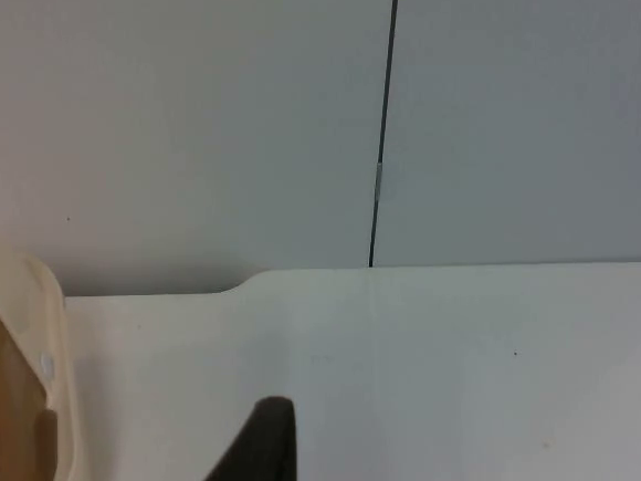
Please tell me the depth of the grey partition wall seen at column 196, row 122 as seen from the camera. Reply in plain English.
Answer: The grey partition wall seen at column 196, row 122 sits 0.566 metres from the camera.
How long would a straight line from the grey partition wall seen at column 196, row 122 to the spot at column 199, row 48 be? Reply in plain English.
Answer: Between the grey partition wall seen at column 196, row 122 and the spot at column 199, row 48, the distance is 0.069 metres.
Which one is more in the foreground, the spot at column 175, row 324 or the spot at column 65, row 92? Reply in plain English.
Answer: Between the spot at column 175, row 324 and the spot at column 65, row 92, the one more in the foreground is the spot at column 65, row 92.
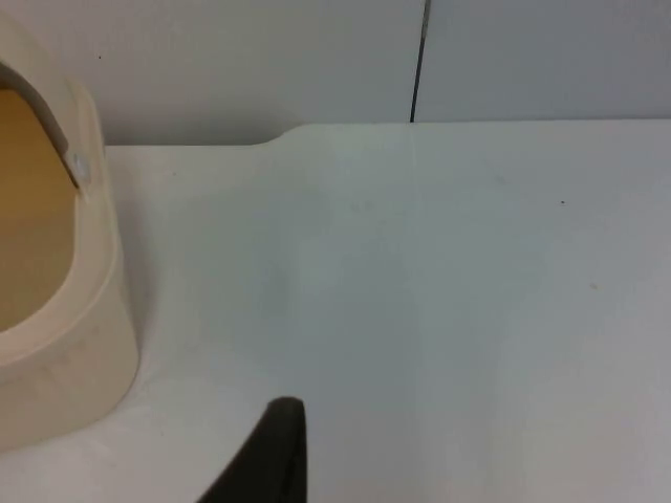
Please tell me the depth of the spot at column 511, row 204 as seen from the camera. Reply in plain English.
Answer: The spot at column 511, row 204 sits 0.584 metres from the camera.
How long would a straight line from the box seen at column 93, row 313 to the spot at column 511, row 204 be? Reply in plain English.
Answer: Between the box seen at column 93, row 313 and the spot at column 511, row 204, the distance is 0.380 metres.
Which one is more in the foreground, the box seen at column 93, row 313 or the spot at column 406, row 105? Reply in plain English.
Answer: Between the box seen at column 93, row 313 and the spot at column 406, row 105, the one more in the foreground is the box seen at column 93, row 313.
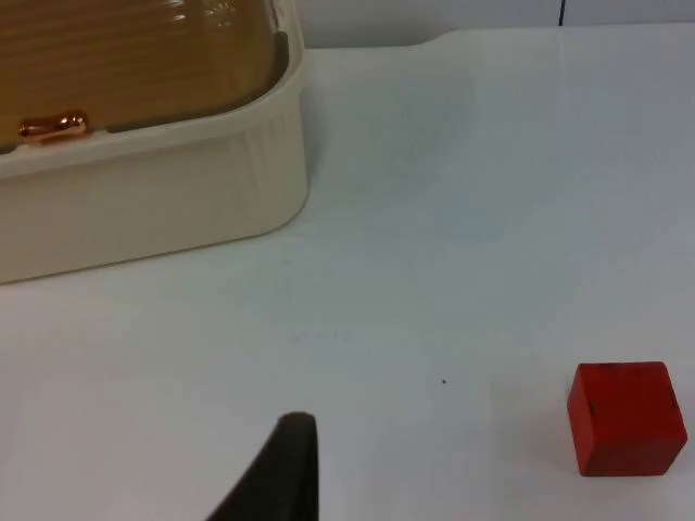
Please tell me the depth of the box seen at column 153, row 206 as seen from the camera. Reply in plain English.
Answer: The box seen at column 153, row 206 sits 0.500 metres from the camera.
How long would a straight line from the spot at column 581, row 138 to the spot at column 510, row 394 be? Reply in plain English.
Answer: Between the spot at column 581, row 138 and the spot at column 510, row 394, the distance is 0.276 metres.
Which one is more in the foreground, the red block seen at column 628, row 418 or the spot at column 348, row 242? Reply in plain English.
Answer: Between the red block seen at column 628, row 418 and the spot at column 348, row 242, the one more in the foreground is the red block seen at column 628, row 418.
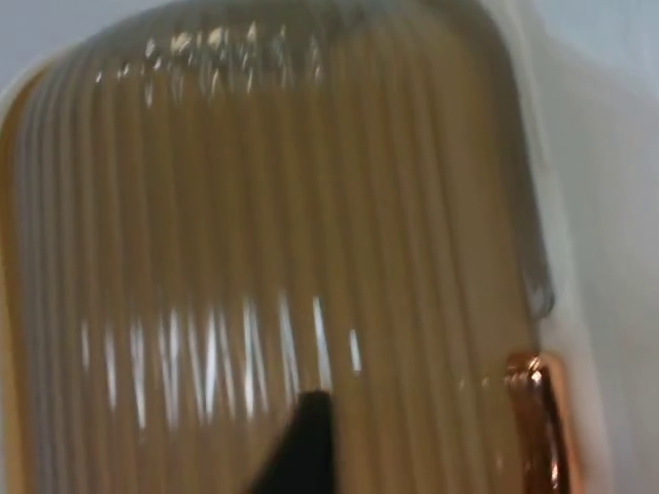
Please tell me the depth of the spot at column 631, row 106 as seen from the camera. Reply in plain English.
Answer: The spot at column 631, row 106 sits 0.273 metres from the camera.
How long would a straight line from the spot at column 631, row 106 to the spot at column 302, row 443 be? Reply in plain English.
Answer: Between the spot at column 631, row 106 and the spot at column 302, row 443, the distance is 0.239 metres.
Which one is more in the foreground, the spot at column 635, row 66 or the spot at column 63, row 40? Reply in plain English.
Answer: Between the spot at column 635, row 66 and the spot at column 63, row 40, the one more in the foreground is the spot at column 635, row 66.
